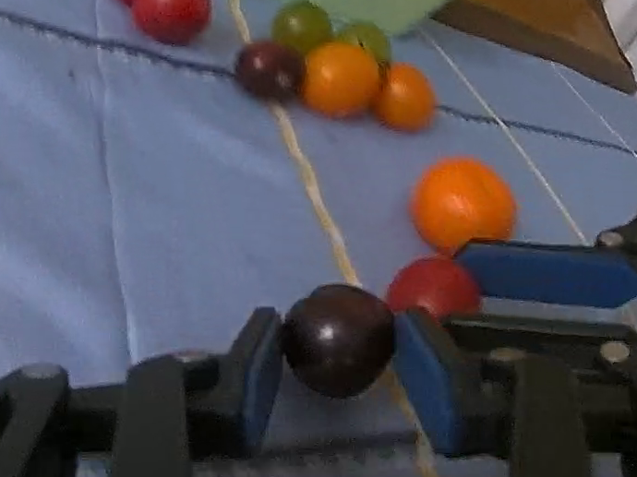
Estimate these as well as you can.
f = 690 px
If this photo were rotated 90 degrees counterclockwise, would the dark purple fruit near (340, 340) be above or below the lone orange fruit near (463, 203)?
below
In a left-right flipped copy of this picture, which side would the dark purple fruit near (340, 340) be on relative to the lone orange fruit near (463, 203), left or right?
right
Suppose the image is mirrored top-to-bottom; is the lone orange fruit near (463, 203) then positioned lower in it than the dark purple fruit near (340, 340)?
yes
